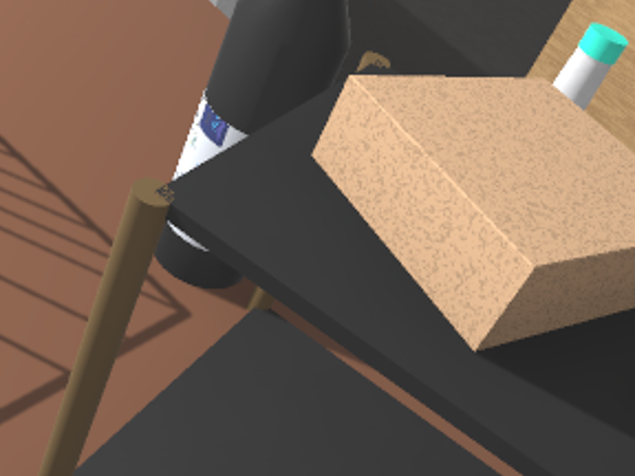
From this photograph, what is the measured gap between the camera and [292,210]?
1.324 ft

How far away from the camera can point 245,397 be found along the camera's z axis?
0.626m

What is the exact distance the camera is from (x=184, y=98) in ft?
3.035

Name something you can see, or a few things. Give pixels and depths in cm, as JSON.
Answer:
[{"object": "bottle", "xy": [267, 69], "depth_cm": 58.5}, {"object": "box", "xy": [508, 201], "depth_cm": 37.9}]

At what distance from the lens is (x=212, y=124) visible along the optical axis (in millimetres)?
627

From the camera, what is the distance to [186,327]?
26.34 inches

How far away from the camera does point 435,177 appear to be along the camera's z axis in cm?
38.1

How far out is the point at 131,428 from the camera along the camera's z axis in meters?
0.568
